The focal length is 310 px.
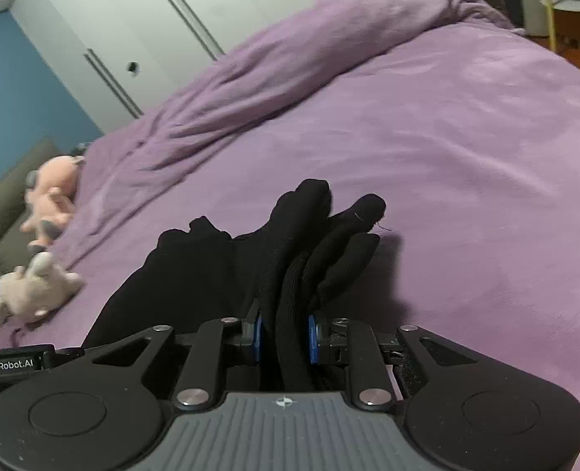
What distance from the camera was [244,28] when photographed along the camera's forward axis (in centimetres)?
157.2

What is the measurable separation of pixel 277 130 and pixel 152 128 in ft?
1.877

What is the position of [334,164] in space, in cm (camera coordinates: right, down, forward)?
(5.3, -8.3, 35.7)

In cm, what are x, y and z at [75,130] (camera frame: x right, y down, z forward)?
(-162.9, -80.7, 185.1)

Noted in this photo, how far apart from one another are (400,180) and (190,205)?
0.395 m

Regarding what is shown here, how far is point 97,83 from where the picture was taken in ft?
5.867

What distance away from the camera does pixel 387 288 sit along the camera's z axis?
0.211 meters

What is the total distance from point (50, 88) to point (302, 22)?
227.4 cm

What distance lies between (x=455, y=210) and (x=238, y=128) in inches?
21.96

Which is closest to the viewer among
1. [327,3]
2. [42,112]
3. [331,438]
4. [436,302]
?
[331,438]

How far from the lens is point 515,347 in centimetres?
13.0

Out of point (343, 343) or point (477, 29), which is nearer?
point (343, 343)

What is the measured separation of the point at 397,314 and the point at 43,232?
4.075 feet

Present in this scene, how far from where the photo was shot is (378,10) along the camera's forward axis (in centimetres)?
51.5

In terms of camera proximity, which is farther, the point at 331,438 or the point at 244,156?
the point at 244,156

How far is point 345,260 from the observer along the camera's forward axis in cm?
15.2

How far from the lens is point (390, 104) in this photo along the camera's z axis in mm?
381

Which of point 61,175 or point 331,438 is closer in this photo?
point 331,438

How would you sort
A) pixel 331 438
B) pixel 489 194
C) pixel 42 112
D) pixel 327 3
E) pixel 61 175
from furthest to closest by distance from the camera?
pixel 42 112 → pixel 61 175 → pixel 327 3 → pixel 489 194 → pixel 331 438

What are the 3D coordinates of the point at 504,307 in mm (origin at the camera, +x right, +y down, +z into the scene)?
(128, 43, 149)

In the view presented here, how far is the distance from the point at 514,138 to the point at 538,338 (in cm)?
18.7

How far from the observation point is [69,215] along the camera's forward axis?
0.957 m

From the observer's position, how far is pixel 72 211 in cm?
98.6
